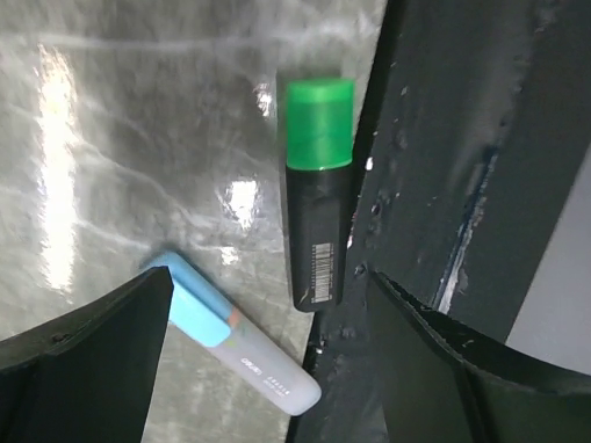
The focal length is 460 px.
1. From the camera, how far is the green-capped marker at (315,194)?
18.2 cm
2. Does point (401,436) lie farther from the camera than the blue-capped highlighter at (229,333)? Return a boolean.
false
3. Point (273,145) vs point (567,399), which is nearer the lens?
point (567,399)
